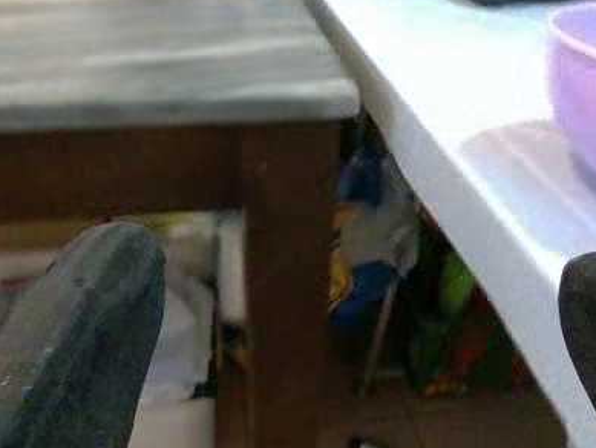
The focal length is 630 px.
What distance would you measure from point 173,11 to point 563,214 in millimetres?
347

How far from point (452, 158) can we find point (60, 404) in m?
0.254

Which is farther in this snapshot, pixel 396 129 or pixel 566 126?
pixel 396 129

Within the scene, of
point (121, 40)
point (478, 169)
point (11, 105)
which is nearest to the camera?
point (478, 169)

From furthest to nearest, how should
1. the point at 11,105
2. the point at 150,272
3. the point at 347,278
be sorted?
1. the point at 347,278
2. the point at 11,105
3. the point at 150,272

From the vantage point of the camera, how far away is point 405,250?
797mm

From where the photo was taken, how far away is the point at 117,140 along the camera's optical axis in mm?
354

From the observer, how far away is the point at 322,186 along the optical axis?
39.9 cm

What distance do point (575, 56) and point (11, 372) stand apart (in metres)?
0.223

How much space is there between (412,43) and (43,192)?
0.272 m

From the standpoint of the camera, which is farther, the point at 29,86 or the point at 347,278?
the point at 347,278

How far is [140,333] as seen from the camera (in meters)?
0.090

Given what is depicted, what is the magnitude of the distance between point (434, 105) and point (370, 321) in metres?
0.700

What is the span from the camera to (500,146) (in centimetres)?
30.2

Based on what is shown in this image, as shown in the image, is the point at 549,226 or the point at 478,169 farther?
the point at 478,169

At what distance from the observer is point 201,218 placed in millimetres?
983

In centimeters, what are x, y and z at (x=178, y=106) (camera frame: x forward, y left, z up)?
(34.1, 6.5, 6.4)

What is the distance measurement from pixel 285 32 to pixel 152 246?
0.370 metres

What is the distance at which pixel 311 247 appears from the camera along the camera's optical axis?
1.406 feet

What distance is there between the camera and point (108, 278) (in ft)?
0.264

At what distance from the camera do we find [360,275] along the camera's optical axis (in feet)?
2.578

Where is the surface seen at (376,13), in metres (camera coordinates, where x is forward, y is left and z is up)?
(0.528, -0.068, 0.181)

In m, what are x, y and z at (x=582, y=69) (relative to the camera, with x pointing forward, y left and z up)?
(0.224, -0.106, 0.057)
